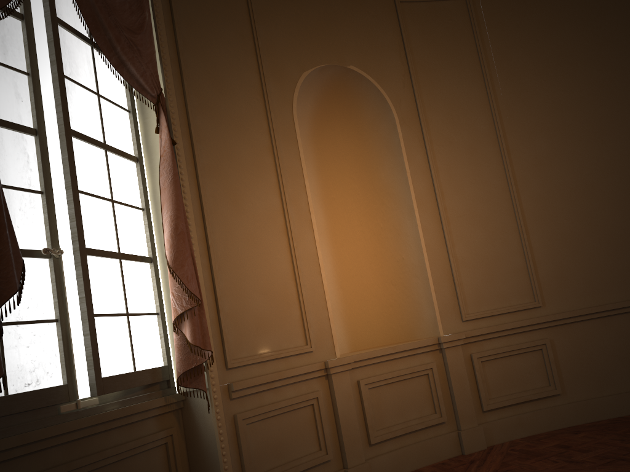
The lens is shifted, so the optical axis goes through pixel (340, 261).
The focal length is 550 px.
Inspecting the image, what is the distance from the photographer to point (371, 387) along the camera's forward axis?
3877 millimetres

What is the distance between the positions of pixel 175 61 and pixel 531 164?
117 inches

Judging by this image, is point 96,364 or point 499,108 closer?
point 96,364

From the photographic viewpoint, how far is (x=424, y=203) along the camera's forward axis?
14.5 ft

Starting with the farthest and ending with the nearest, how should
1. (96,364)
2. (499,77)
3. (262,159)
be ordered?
(499,77), (262,159), (96,364)

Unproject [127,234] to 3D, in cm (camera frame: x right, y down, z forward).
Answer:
(-119, -15, 305)

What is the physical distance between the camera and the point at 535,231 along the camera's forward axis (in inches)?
180

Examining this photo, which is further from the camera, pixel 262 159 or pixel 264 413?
pixel 262 159

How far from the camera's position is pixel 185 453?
10.3ft

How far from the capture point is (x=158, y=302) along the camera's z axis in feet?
10.4

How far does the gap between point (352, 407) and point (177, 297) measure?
1452 millimetres

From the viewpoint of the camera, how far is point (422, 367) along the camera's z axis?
4101 millimetres

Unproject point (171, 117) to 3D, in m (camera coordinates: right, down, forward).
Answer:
(-1.01, -0.86, 3.27)

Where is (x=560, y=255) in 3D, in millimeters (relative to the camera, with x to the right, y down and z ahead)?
(1836, -48, 4541)

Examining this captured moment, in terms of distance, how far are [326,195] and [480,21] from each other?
207 cm

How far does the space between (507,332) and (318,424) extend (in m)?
1.77

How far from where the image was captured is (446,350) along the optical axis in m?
4.19

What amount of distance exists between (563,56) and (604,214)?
4.68ft

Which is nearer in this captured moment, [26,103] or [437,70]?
[26,103]

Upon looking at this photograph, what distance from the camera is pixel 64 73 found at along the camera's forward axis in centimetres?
282

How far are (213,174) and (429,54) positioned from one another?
7.70 feet

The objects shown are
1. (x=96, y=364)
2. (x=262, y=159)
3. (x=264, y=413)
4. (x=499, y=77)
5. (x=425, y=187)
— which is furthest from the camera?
(x=499, y=77)

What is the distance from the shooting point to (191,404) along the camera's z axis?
316 cm
